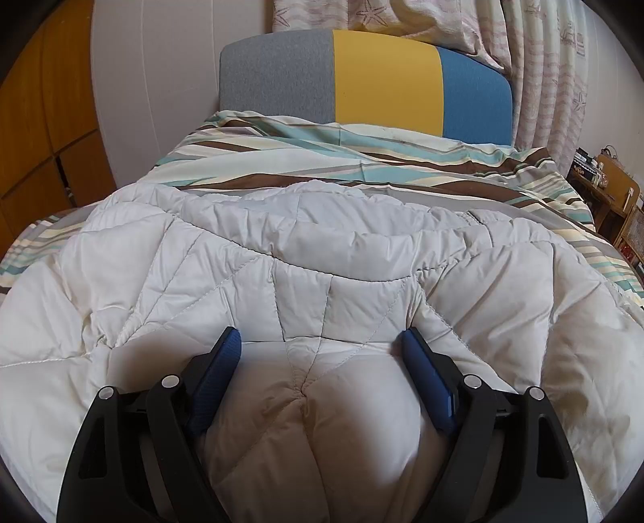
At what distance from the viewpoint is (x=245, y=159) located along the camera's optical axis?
1.254ft

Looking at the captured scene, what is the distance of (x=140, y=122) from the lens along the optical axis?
88.0 centimetres

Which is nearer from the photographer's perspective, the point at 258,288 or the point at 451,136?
the point at 258,288

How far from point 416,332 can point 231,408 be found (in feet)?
0.255

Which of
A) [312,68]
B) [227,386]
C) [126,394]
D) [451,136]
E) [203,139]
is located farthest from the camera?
[451,136]

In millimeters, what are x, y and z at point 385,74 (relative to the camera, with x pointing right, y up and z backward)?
(203, 628, -601)

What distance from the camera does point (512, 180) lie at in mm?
604

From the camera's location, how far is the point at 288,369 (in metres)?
0.092

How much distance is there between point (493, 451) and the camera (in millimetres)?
41

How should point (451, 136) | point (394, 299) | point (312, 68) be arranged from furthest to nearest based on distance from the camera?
1. point (451, 136)
2. point (312, 68)
3. point (394, 299)

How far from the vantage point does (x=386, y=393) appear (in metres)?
0.075

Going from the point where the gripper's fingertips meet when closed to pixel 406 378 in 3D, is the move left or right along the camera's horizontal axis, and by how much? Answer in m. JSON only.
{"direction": "right", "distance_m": 0.032}

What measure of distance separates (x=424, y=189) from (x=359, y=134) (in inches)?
17.87

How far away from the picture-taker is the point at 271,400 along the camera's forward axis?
0.079 meters

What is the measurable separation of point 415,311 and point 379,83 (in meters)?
0.812

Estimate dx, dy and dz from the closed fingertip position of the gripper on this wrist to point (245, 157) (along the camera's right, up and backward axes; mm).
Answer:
(-132, 229, -256)

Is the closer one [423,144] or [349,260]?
[349,260]

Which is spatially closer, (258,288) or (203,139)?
(258,288)

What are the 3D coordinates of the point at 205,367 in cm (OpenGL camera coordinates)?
(-4.0, -3.3, -7.4)

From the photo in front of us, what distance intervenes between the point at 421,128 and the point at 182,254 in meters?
0.850

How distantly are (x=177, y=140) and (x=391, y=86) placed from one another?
1.023 meters

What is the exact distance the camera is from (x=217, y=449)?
0.186ft

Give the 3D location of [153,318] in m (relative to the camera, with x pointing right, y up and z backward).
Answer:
(-0.083, -0.024, -0.101)

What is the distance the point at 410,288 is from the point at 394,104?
0.794 m

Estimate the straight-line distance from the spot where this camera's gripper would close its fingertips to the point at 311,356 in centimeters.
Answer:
3.3

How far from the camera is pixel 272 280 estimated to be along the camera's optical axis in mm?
110

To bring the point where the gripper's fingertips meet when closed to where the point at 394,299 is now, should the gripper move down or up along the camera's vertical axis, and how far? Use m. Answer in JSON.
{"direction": "up", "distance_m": 0.022}
